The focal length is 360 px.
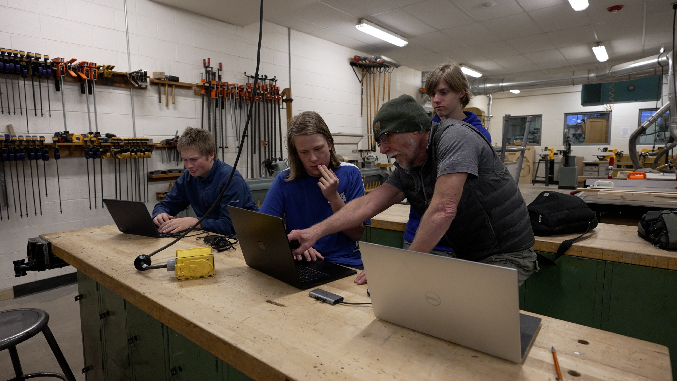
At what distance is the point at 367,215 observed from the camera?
1.39m

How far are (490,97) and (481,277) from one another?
1049 centimetres

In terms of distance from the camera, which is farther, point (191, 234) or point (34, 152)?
point (34, 152)

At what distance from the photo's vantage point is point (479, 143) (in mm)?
1153

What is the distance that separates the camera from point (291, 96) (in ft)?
15.6

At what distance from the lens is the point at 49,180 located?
9.84ft

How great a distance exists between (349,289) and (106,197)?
311 cm

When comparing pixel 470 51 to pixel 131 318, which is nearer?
pixel 131 318

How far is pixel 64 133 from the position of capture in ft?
9.59

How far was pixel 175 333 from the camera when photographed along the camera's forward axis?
1201 mm

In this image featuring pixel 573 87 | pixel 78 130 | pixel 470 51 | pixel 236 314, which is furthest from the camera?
pixel 573 87

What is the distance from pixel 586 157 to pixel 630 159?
3.78 meters

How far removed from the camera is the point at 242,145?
3.76ft

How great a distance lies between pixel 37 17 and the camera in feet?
9.43

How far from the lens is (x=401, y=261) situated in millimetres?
758

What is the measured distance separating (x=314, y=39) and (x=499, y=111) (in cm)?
724

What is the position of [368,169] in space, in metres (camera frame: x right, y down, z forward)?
(0.41, -0.29, 5.01)

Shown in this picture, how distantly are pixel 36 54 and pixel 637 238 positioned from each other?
4069 millimetres

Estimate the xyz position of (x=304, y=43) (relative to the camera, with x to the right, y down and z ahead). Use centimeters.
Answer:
(-48, -207, 514)

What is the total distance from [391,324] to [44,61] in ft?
10.9

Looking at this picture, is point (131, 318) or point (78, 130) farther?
point (78, 130)

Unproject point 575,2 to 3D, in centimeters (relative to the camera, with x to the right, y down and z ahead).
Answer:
(265, -210, 407)

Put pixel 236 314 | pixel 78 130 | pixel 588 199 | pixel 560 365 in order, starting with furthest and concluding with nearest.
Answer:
pixel 78 130
pixel 588 199
pixel 236 314
pixel 560 365
